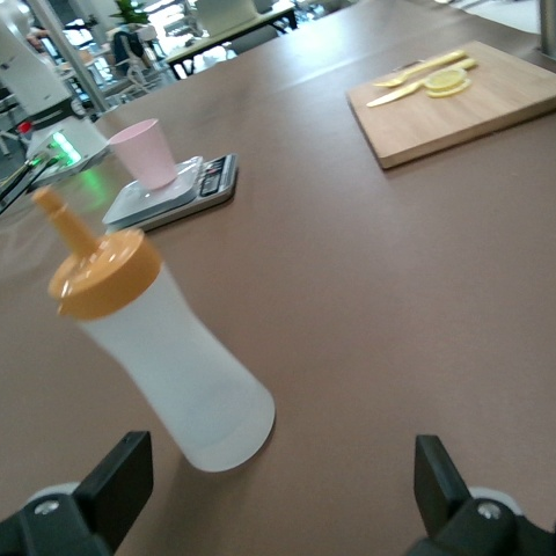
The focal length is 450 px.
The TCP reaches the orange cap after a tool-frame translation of 0.080 metres left, 0.060 metres up and 0.040 metres forward.
